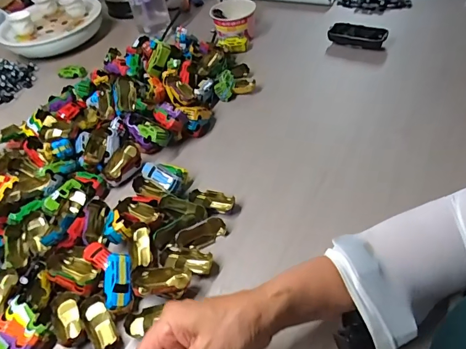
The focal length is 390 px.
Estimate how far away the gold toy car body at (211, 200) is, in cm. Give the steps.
Opposite edges: (188, 196), (235, 205)
Physical size ~ 6.7 cm
Apparent size = sqrt((235 - 188)**2 + (205 - 196)**2) = 48 px
Distance from the camera = focal length * physical size / apparent size = 390 * 6.7 / 48 = 54.4 cm
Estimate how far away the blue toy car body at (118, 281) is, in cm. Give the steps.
Opposite edges: (115, 253), (119, 309)
Physical size ~ 6.5 cm
Apparent size = sqrt((119 - 115)**2 + (309 - 253)**2) = 56 px
Distance from the camera = focal length * physical size / apparent size = 390 * 6.5 / 56 = 45.3 cm
